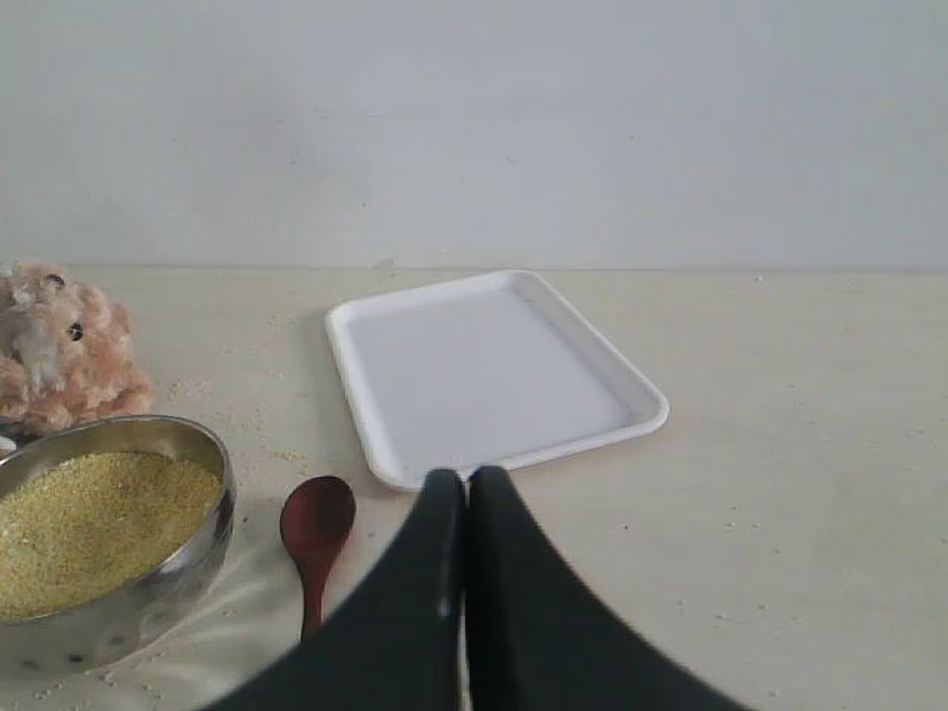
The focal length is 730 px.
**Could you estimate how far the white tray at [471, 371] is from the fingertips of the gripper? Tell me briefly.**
42.3 cm away.

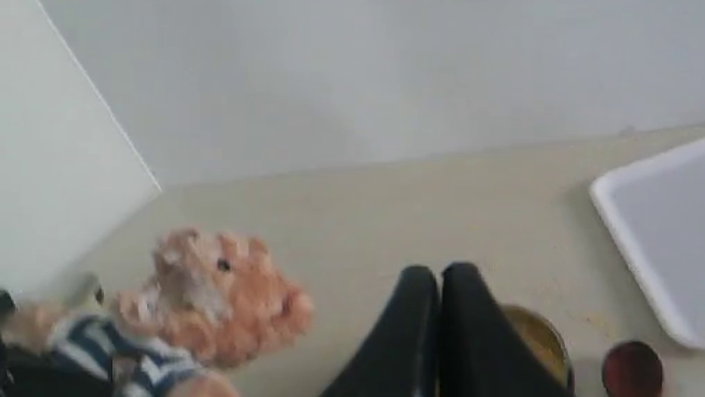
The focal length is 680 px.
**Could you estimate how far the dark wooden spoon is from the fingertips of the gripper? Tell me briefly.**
40.8 cm away.

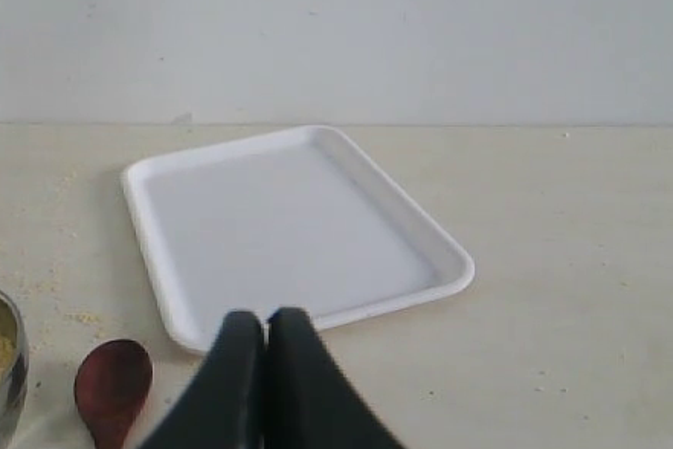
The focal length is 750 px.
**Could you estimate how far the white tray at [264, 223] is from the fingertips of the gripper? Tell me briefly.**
43.1 cm away.

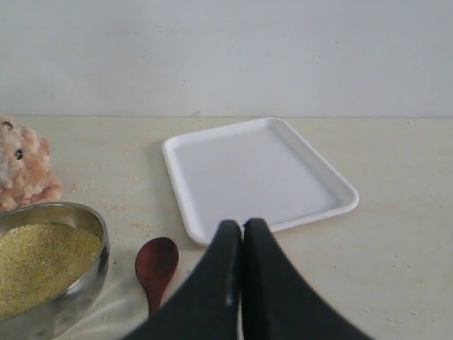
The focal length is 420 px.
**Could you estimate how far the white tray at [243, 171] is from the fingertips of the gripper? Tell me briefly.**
43.4 cm away.

